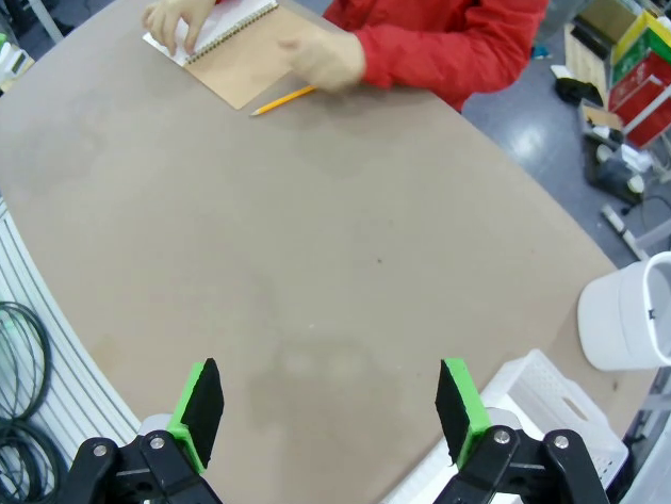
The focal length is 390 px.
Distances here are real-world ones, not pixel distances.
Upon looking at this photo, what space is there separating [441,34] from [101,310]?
602 millimetres

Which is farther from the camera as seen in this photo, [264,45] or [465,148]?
[264,45]

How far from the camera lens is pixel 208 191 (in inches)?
18.64

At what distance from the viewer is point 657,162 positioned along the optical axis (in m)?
1.629

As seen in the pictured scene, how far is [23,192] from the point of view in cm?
46.1

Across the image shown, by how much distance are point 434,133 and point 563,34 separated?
2.274m

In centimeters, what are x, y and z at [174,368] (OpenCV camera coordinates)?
(-18.8, 13.4, 40.9)

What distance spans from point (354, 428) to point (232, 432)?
13.8 centimetres

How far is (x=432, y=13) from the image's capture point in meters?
0.543

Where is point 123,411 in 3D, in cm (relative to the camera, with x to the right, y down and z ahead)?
(-33.7, 25.1, 51.0)

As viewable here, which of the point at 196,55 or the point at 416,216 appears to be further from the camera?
the point at 196,55

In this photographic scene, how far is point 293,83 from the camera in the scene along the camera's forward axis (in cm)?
52.9

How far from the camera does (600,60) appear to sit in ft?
6.073

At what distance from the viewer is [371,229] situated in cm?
47.1

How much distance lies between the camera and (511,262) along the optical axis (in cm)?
46.9

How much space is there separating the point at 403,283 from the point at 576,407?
27.2 centimetres

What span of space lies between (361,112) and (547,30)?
1.674 m

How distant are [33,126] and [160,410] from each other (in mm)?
524

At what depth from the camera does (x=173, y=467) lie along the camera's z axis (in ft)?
0.264

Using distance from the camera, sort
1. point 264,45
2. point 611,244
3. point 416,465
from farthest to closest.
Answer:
point 611,244
point 264,45
point 416,465

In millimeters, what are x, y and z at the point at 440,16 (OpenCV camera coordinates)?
(174, -393, 544)

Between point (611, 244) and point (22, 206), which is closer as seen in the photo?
point (22, 206)

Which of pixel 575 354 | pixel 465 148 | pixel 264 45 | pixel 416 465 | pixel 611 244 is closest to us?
pixel 416 465
